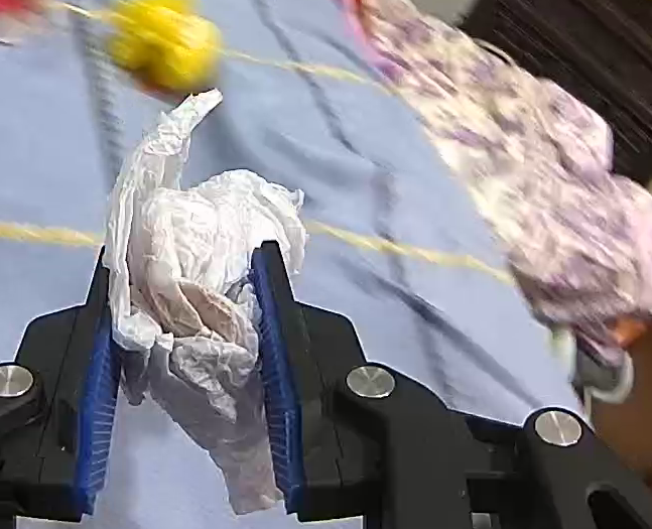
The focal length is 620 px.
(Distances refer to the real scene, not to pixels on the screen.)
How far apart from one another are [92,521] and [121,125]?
0.174 meters

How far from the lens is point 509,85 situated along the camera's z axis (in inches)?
41.77

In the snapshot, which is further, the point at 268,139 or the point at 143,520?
the point at 268,139

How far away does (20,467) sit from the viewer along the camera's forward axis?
0.065m

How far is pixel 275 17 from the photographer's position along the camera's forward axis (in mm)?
413

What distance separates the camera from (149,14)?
263 millimetres

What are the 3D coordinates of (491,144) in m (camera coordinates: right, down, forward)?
(0.247, -0.165, 0.886)

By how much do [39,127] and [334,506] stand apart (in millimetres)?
215

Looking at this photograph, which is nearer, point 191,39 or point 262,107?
point 191,39

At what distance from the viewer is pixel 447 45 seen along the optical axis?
106.1 centimetres

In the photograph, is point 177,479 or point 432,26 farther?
point 432,26

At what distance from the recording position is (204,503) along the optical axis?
180mm

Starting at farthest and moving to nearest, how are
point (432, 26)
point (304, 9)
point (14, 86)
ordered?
point (432, 26) > point (304, 9) > point (14, 86)

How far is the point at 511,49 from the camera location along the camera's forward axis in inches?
50.18

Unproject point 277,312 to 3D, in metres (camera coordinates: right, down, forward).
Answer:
(-0.007, 0.008, 0.098)

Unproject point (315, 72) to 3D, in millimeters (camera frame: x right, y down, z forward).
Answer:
(-5, -125, 392)

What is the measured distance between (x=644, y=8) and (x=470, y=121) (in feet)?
1.957

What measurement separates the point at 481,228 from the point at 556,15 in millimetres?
1046

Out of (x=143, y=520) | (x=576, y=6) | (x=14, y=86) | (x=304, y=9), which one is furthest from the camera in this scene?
(x=576, y=6)

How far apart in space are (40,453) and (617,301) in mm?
725

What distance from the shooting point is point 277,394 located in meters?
0.087

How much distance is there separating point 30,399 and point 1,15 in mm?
240

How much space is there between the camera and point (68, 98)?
0.826 ft
